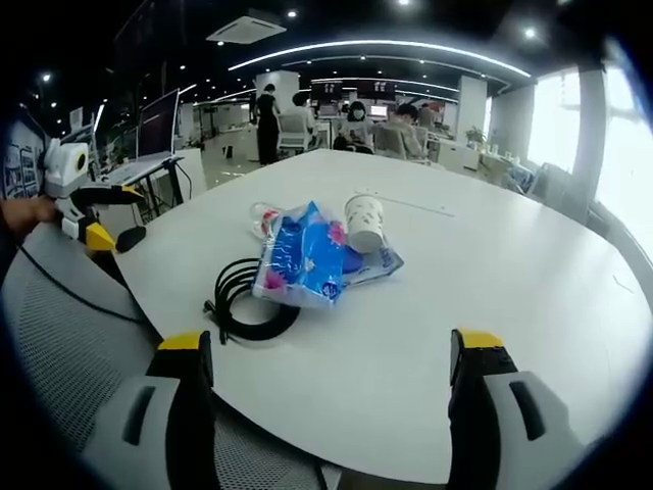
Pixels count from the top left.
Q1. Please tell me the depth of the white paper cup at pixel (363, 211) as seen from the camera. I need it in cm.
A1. 34.3cm.

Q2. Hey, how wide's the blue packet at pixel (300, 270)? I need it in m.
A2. 0.107m.

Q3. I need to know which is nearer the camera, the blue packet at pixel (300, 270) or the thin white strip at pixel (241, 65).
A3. The blue packet.

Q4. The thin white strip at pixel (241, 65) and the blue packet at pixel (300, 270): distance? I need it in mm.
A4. 6145mm.

